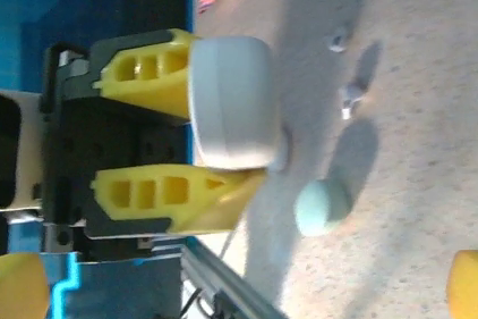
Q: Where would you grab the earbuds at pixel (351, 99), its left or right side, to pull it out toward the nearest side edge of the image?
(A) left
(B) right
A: B
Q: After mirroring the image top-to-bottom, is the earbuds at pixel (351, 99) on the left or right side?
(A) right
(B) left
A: A
